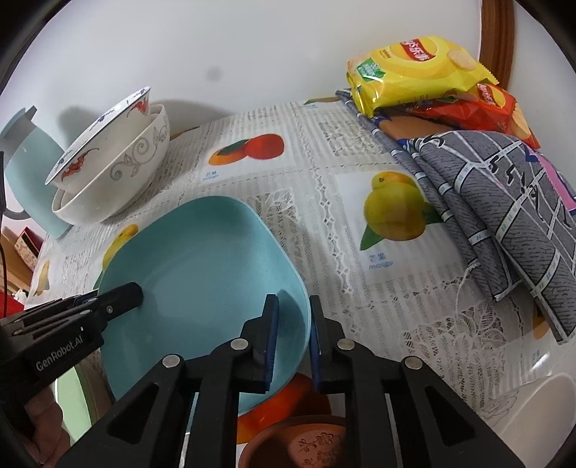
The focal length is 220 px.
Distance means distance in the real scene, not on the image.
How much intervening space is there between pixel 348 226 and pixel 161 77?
33.4 centimetres

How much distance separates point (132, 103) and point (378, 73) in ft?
0.835

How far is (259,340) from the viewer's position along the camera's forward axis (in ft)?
0.264

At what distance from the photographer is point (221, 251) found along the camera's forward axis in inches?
5.97

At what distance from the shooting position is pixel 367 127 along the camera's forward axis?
0.719 ft

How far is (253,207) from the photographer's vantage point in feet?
0.568

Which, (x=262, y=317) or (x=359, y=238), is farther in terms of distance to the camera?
(x=359, y=238)

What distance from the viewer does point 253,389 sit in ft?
0.207

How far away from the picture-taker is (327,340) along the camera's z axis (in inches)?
3.13

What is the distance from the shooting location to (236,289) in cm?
13.8

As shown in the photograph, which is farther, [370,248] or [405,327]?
[370,248]

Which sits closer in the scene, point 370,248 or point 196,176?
point 370,248

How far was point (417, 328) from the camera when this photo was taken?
0.110 meters

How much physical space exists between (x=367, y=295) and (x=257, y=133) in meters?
0.217

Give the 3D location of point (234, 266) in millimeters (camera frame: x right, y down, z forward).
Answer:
(-39, 14, 145)

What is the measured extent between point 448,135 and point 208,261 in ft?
0.708

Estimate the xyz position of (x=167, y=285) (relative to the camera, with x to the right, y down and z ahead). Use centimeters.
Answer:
(-9.3, 3.0, 14.6)
